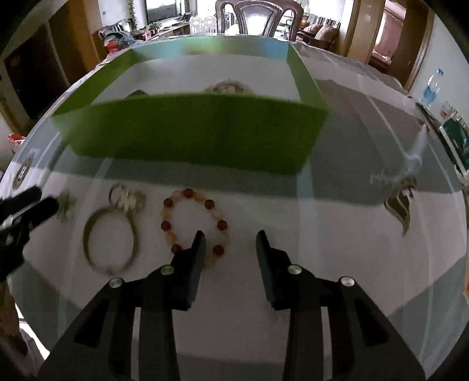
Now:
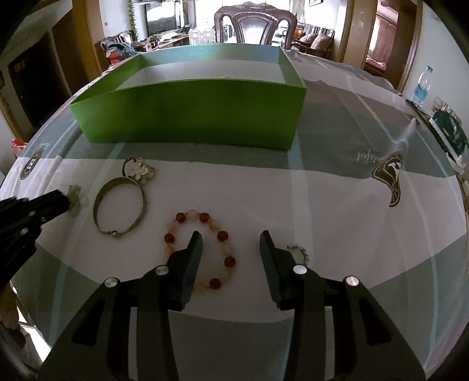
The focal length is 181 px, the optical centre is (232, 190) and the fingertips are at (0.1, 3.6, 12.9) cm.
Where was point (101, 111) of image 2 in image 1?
[85, 125]
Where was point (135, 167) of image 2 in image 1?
[123, 198]
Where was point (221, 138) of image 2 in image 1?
[221, 160]
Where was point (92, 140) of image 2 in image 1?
[79, 153]
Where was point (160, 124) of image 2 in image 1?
[151, 141]
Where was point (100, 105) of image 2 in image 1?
[83, 119]
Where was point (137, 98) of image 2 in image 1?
[124, 113]
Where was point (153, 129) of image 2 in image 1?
[142, 147]
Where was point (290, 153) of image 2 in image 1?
[300, 178]
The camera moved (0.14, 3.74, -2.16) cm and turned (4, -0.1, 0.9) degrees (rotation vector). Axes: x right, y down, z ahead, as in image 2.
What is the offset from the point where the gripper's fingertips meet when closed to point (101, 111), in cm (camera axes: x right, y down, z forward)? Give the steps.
Match in image 1: (85, 125)
Lens distortion: too large to triangulate
Estimated depth ≈ 15.2 cm
Right of the camera ≈ -15.0 cm
Down from the camera ≈ -9.1 cm
Offset = (right, down, depth) - fingertips = (-15.0, -9.1, 15.2) - (0.1, 3.6, 12.9) = (-15.1, -12.7, 2.3) cm
Between the fingers? no
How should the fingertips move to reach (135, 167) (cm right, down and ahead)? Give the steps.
Match in image 1: (123, 198)
Lens distortion: too large to triangulate
Estimated depth ≈ 15.7 cm
Right of the camera ≈ -9.3 cm
Down from the camera ≈ -2.2 cm
Offset = (right, down, depth) - fingertips = (-9.3, -2.2, 15.7) - (0.1, 3.6, 12.9) = (-9.4, -5.8, 2.8) cm
Between the fingers? no
